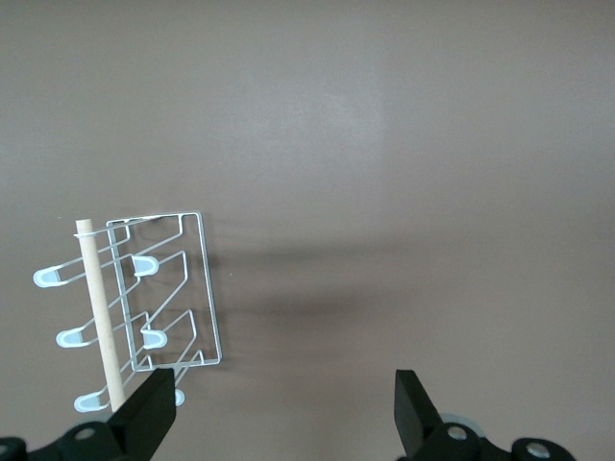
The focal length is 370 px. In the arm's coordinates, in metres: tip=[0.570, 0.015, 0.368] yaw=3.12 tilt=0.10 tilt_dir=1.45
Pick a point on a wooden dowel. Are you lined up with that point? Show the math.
Wooden dowel: at (84, 226)
Going straight down, the gripper lands at: (305, 230)
Offset right in the image ≈ -0.212 m
Offset up in the image ≈ 0.037 m
Image right, in the arm's axes = (cos(yaw), sin(yaw)) = (cos(3.12), sin(3.12)) = (-1.000, 0.022)
Image up, in the arm's axes = (-sin(yaw), cos(yaw)) = (-0.022, -1.000)
Move = offset right * image right + offset up * image up = -0.212 * (-1.000, 0.022) + 0.037 * (-0.022, -1.000) = (0.211, -0.042) m
Goal = tip + move = (0.570, 0.015) + (0.211, -0.042) = (0.781, -0.027) m
Length of the move = sqrt(0.211^2 + (-0.042)^2) = 0.215 m
Lined up (within 0.02 m)? 0.215 >= 0.02, so no
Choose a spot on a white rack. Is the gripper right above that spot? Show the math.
White rack: at (163, 322)
Going straight down, the gripper lands at: (305, 230)
Offset right in the image ≈ -0.212 m
Offset up in the image ≈ -0.134 m
Image right, in the arm's axes = (cos(yaw), sin(yaw)) = (cos(3.12), sin(3.12)) = (-1.000, 0.022)
Image up, in the arm's axes = (-sin(yaw), cos(yaw)) = (-0.022, -1.000)
Move = offset right * image right + offset up * image up = -0.212 * (-1.000, 0.022) + (-0.134) * (-0.022, -1.000) = (0.215, 0.129) m
Goal = tip + move = (0.570, 0.015) + (0.215, 0.129) = (0.785, 0.144) m
Length of the move = sqrt(0.215^2 + 0.129^2) = 0.251 m
Lined up (within 0.02 m)? 0.251 >= 0.02, so no
